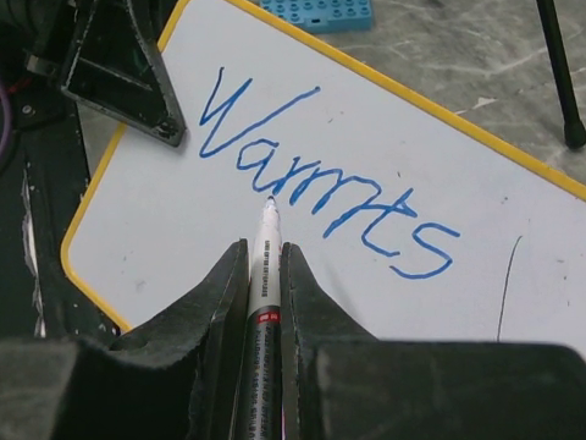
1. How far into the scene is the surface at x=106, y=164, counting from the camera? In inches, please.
12.1
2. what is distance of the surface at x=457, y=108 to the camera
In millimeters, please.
503
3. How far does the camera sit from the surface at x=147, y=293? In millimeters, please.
297
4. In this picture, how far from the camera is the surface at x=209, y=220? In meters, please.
0.281
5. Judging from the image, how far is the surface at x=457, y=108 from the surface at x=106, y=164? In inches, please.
14.2
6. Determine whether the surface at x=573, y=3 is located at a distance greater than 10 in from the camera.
Yes.
